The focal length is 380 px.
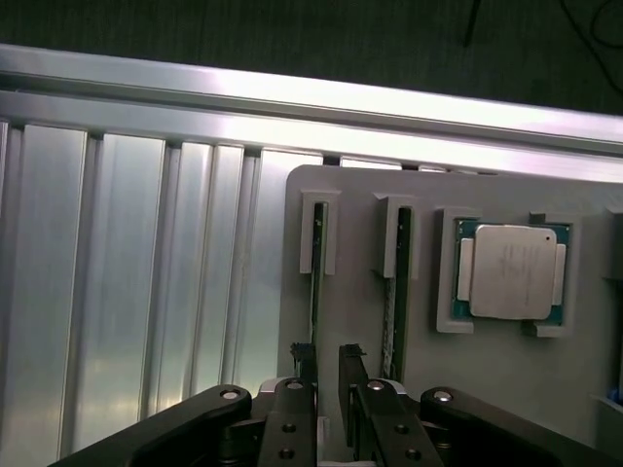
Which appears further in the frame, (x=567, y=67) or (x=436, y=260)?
(x=567, y=67)

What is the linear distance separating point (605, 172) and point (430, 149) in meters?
0.092

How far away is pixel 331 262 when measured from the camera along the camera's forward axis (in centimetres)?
16.5

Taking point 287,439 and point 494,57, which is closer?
point 287,439

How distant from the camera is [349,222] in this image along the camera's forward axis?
7.30 inches

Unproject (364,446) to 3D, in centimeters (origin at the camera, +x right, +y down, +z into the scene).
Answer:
(1.3, 5.1, 9.3)

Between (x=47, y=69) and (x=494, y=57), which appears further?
(x=494, y=57)

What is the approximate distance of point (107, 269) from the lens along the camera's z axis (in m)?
0.193

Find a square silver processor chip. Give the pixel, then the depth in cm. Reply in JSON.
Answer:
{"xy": [512, 271], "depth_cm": 17.3}

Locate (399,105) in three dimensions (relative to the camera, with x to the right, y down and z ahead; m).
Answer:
(0.045, -0.066, 0.191)

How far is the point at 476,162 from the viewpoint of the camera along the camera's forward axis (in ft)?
0.634

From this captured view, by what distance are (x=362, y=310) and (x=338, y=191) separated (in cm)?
5.9

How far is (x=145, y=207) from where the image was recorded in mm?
192

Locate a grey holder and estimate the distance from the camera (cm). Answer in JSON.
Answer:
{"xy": [354, 243], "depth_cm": 18.5}

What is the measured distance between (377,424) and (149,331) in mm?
146

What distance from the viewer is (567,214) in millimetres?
176

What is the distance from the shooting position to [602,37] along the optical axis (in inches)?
41.20

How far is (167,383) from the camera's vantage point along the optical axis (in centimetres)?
19.5

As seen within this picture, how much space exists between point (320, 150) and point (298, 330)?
0.090 m
